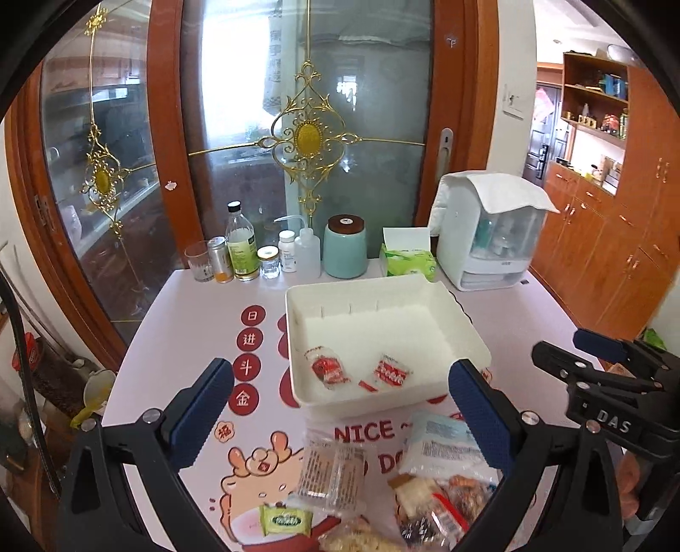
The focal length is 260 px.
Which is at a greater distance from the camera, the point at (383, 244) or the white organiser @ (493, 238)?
the point at (383, 244)
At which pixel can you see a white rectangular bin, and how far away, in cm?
(443, 322), 50 centimetres
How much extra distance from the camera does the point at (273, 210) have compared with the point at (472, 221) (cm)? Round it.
approximately 14 centimetres
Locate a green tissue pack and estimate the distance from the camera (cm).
(408, 257), 61 centimetres
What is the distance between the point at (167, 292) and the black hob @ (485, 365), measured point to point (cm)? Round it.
not in the image
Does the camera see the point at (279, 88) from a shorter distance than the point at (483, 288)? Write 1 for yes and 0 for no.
1
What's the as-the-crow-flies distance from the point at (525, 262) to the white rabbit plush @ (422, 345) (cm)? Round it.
not found
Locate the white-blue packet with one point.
(442, 442)
